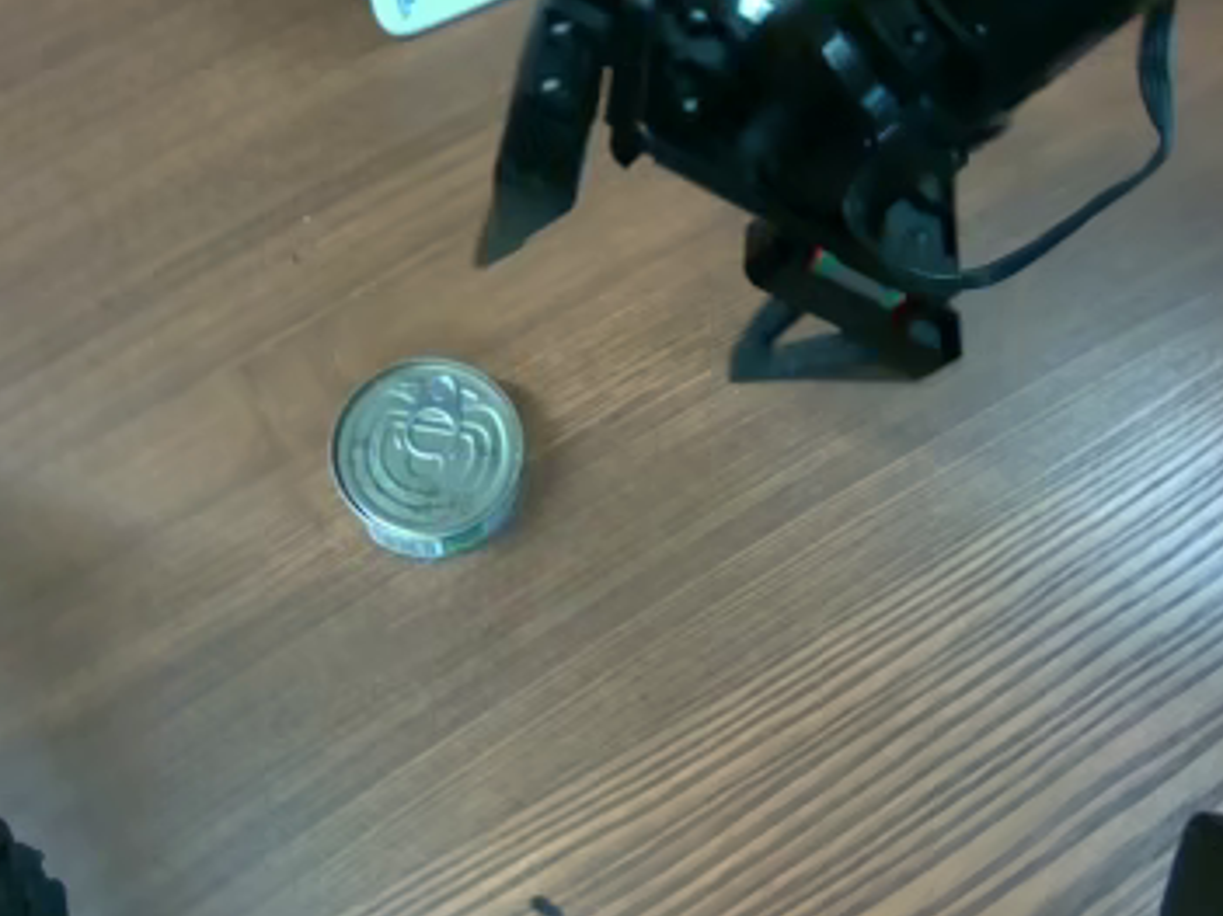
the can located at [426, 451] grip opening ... 7.3 cm
